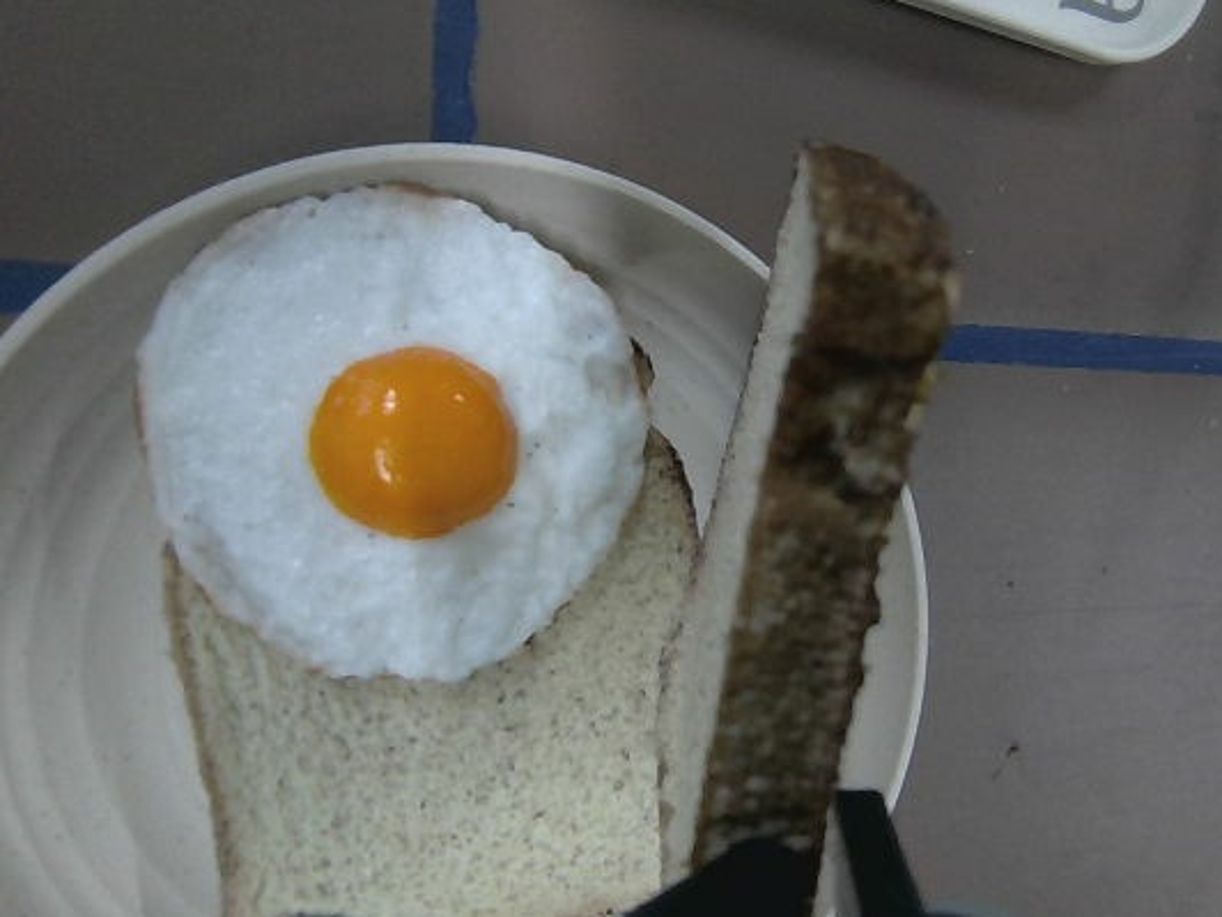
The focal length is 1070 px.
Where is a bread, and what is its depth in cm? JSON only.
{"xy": [766, 672], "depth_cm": 13.1}
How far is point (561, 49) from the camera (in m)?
0.233
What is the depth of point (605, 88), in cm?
23.7
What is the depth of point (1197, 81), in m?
0.302
